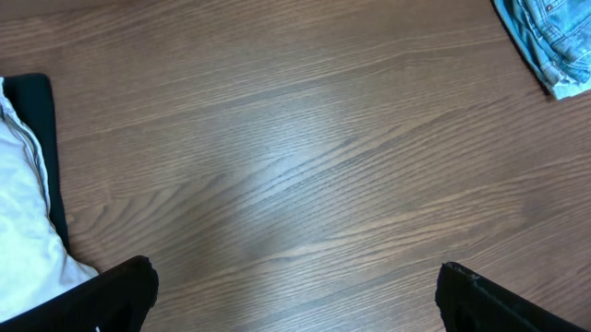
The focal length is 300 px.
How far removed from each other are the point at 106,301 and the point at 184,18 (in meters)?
0.420

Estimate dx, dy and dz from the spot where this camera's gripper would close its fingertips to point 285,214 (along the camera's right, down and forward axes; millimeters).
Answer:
(-14, 29, 303)

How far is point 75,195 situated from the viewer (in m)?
0.361

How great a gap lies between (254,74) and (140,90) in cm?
14.9

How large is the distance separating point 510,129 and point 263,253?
42.1cm

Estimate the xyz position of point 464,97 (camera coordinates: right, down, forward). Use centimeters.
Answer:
(25.7, -10.7, 45.8)

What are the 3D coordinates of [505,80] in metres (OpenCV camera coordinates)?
(0.333, -0.138, 0.473)

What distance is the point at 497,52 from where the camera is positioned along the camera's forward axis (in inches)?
18.73

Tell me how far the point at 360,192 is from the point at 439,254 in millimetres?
147

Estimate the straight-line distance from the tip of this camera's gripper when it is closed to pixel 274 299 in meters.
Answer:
0.322

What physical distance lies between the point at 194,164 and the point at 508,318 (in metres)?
0.370

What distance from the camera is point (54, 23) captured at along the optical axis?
378 mm

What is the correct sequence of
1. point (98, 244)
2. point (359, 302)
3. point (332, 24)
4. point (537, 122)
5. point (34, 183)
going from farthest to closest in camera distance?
point (537, 122) > point (332, 24) > point (359, 302) > point (98, 244) > point (34, 183)

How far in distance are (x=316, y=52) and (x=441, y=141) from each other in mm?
227

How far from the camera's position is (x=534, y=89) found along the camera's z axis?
18.88 inches

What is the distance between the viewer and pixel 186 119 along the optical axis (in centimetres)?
39.2

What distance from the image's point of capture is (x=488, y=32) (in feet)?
1.565

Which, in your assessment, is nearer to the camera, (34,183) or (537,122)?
(34,183)

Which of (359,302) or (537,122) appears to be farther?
(537,122)

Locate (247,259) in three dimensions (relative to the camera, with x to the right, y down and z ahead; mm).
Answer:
(-63, 119, 385)

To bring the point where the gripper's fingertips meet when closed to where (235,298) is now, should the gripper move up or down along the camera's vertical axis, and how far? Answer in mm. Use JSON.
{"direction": "down", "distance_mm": 133}

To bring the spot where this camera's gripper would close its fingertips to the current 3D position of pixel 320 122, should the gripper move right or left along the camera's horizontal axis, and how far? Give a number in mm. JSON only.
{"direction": "right", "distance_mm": 34}

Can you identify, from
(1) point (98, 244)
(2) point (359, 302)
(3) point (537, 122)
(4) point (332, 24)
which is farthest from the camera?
(3) point (537, 122)

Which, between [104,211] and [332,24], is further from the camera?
[332,24]

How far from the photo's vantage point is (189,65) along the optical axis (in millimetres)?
399

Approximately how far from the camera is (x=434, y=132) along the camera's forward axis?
17.51 inches

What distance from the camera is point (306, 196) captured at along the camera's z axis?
40.5 centimetres
